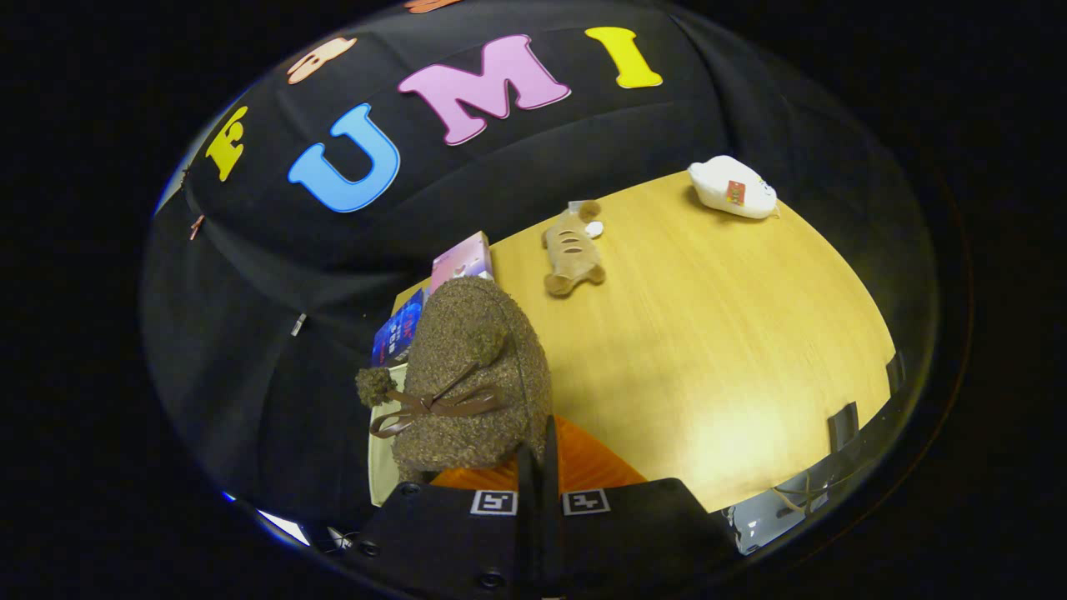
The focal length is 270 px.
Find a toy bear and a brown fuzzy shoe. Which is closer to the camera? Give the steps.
Toy bear: at (574, 249), depth ≈ 50.3 cm
Brown fuzzy shoe: at (472, 375), depth ≈ 12.2 cm
Comparison: 12.2 < 50.3
Answer: brown fuzzy shoe
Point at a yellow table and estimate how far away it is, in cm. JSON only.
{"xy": [717, 350], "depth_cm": 33.2}
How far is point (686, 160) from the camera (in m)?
0.657
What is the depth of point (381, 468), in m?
0.472
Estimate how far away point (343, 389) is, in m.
0.802
